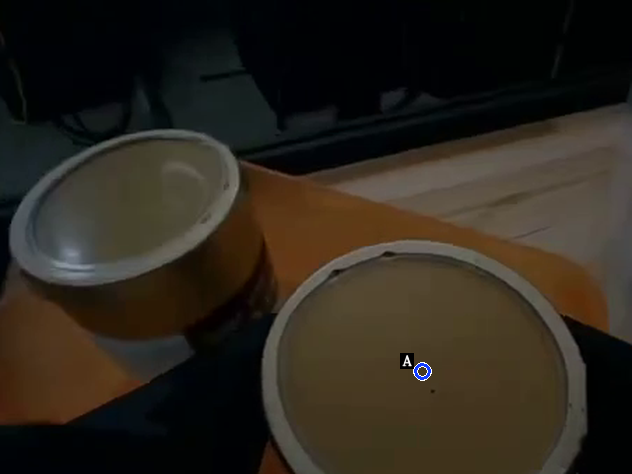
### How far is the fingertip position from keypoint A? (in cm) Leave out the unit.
2.7

